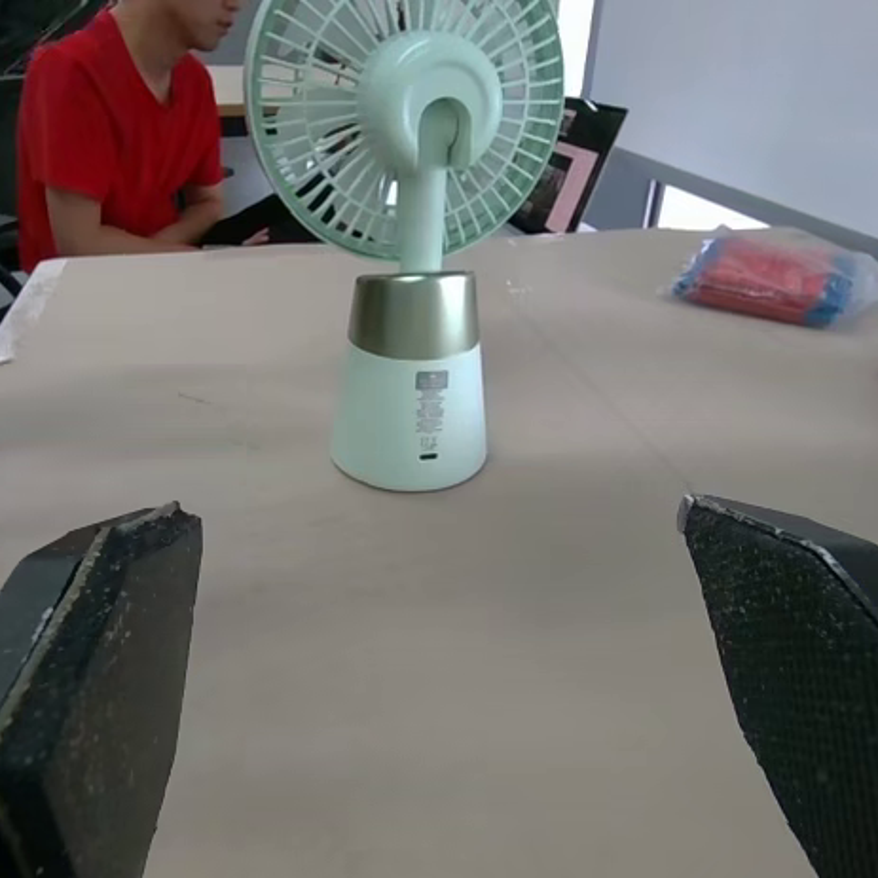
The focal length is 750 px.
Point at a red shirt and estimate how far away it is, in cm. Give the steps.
Location: (133, 143)
Opposite edges: (18, 142), (219, 136)
Span in pixels = sqrt((219 - 18)^2 + (142 - 136)^2) = 201 px
Physical span: about 32.2 cm
Depth = focal length * physical span / span in pixels = 750 * 32.2 / 201 = 120.1 cm
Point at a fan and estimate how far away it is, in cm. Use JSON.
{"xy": [410, 228], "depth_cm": 32.3}
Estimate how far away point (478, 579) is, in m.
0.30
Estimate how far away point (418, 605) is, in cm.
28.9
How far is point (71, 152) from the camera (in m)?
1.04
